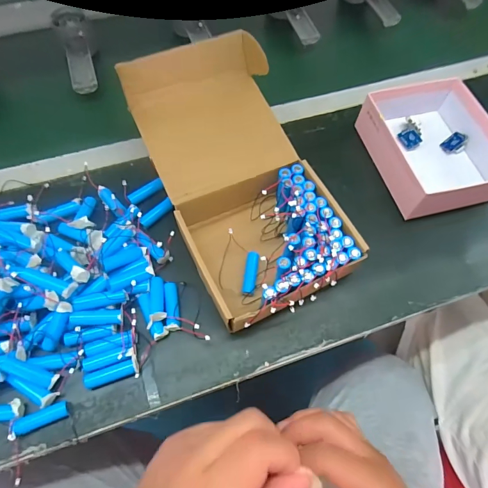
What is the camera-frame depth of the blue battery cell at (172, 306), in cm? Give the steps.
Edge pixels: (171, 282), (173, 331)
Actual size parallel to the image plane: about 5.3 cm
Apparent size = sqrt((173 - 171)^2 + (331 - 282)^2) = 49 px
Focal length: about 370 px
Depth = focal length * actual size / apparent size = 370 * 5.3 / 49 = 40.0 cm
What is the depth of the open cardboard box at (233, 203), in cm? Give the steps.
Edge pixels: (176, 47), (303, 300)
Actual size parallel to the image plane: about 32.4 cm
Apparent size = sqrt((303 - 176)^2 + (300 - 47)^2) = 283 px
Depth = focal length * actual size / apparent size = 370 * 32.4 / 283 = 42.4 cm
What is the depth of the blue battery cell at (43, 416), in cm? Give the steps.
Edge pixels: (12, 431), (68, 407)
Actual size parallel to the image plane: about 5.6 cm
Apparent size = sqrt((68 - 12)^2 + (431 - 407)^2) = 61 px
Depth = focal length * actual size / apparent size = 370 * 5.6 / 61 = 34.0 cm
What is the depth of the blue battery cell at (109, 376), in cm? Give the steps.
Edge pixels: (84, 384), (134, 366)
Actual size parallel to the image plane: about 5.2 cm
Apparent size = sqrt((134 - 84)^2 + (384 - 366)^2) = 53 px
Depth = focal length * actual size / apparent size = 370 * 5.2 / 53 = 36.3 cm
